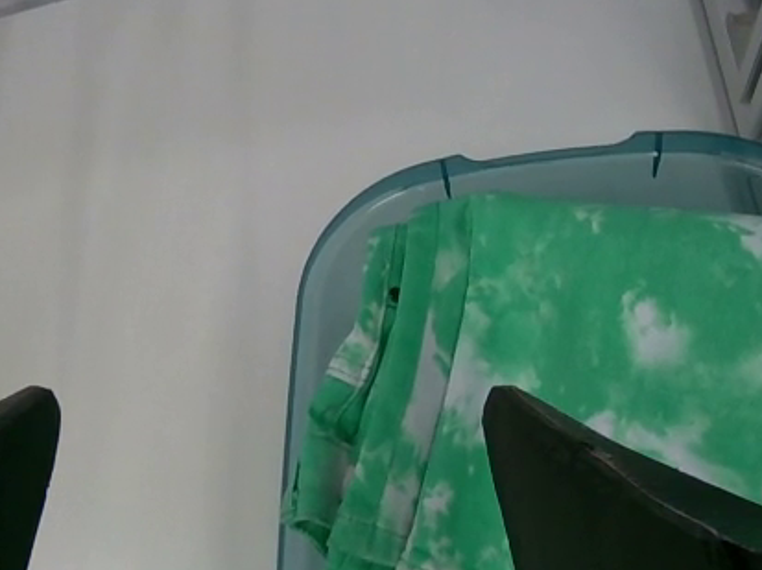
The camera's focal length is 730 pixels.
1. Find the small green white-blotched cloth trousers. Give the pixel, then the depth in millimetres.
(x=583, y=351), 306 mm
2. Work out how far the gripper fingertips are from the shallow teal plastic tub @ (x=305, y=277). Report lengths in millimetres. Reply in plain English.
The shallow teal plastic tub @ (x=305, y=277) is located 226 mm from the end effector's fingertips.
